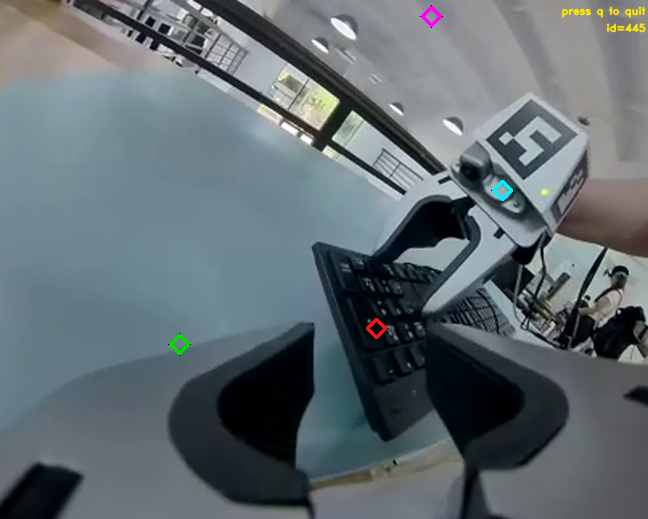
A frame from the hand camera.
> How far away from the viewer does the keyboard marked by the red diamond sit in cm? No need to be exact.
about 18 cm
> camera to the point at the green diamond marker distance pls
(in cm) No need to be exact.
about 13 cm
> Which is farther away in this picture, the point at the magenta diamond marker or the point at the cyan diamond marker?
the point at the magenta diamond marker
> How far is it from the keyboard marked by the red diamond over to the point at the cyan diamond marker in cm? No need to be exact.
about 14 cm
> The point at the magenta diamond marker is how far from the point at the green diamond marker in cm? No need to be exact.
about 548 cm
